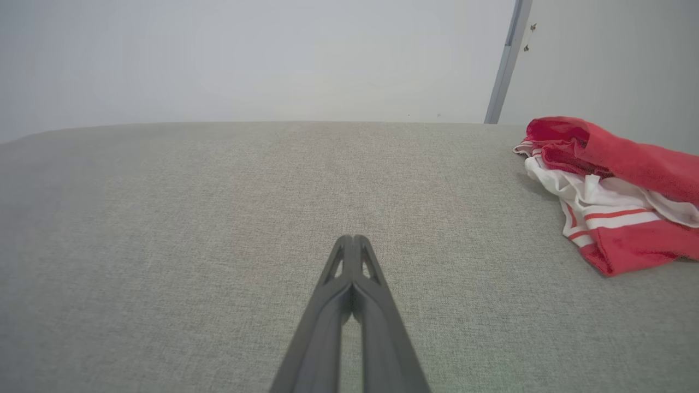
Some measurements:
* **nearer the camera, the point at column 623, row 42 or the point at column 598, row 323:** the point at column 598, row 323
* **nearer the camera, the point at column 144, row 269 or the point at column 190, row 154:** the point at column 144, row 269
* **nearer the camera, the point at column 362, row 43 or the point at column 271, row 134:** the point at column 271, row 134
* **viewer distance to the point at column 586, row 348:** 0.152 m
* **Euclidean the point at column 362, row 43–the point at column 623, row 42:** 0.561 m
